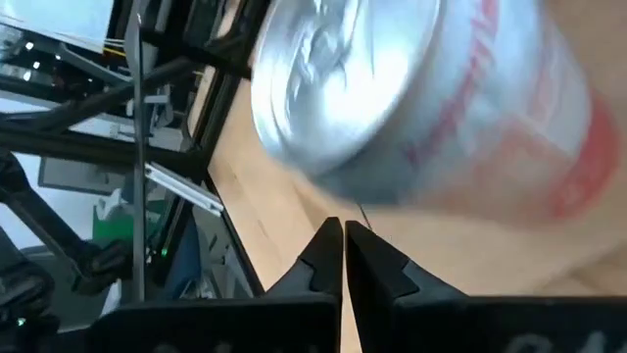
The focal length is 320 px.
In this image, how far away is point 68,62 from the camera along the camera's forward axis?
102.58 inches

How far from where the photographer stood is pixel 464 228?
0.530ft

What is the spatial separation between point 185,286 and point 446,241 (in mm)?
1507

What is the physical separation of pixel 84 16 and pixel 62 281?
283.7cm

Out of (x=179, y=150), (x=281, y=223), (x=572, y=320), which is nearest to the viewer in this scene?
(x=572, y=320)

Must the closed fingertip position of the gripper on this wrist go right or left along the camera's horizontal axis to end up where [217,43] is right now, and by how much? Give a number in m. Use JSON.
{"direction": "left", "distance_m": 0.164}

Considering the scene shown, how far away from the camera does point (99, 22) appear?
2.555 m

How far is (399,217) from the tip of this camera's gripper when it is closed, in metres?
0.092

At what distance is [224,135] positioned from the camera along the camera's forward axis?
522 millimetres

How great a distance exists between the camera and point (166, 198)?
2.023 feet

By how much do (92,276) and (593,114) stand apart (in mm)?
689

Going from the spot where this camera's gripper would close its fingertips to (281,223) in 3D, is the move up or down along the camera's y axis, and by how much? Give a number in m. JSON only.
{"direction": "down", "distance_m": 0.034}

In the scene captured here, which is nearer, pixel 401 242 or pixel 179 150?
pixel 401 242

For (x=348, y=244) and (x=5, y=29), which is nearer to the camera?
(x=348, y=244)

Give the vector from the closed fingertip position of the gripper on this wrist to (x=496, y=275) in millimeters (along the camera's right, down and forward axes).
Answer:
(71, 27, 38)

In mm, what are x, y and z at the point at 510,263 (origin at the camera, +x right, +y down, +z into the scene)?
(87, 39, 143)

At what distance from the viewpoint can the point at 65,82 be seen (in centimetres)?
269.1

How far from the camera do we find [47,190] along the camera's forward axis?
2321 mm

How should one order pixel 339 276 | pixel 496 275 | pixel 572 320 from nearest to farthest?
pixel 572 320 → pixel 339 276 → pixel 496 275

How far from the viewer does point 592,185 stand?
0.414 feet

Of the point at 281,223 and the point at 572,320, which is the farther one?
the point at 281,223

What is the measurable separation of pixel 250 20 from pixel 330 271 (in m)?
0.487

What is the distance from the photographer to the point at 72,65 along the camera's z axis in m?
2.656

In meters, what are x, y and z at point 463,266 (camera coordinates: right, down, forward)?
(0.072, 0.045, 0.159)

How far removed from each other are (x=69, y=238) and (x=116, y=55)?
270.2 centimetres

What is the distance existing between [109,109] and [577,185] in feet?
1.694

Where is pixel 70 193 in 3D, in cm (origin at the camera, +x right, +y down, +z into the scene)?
(-191.3, 12.7, 240.3)
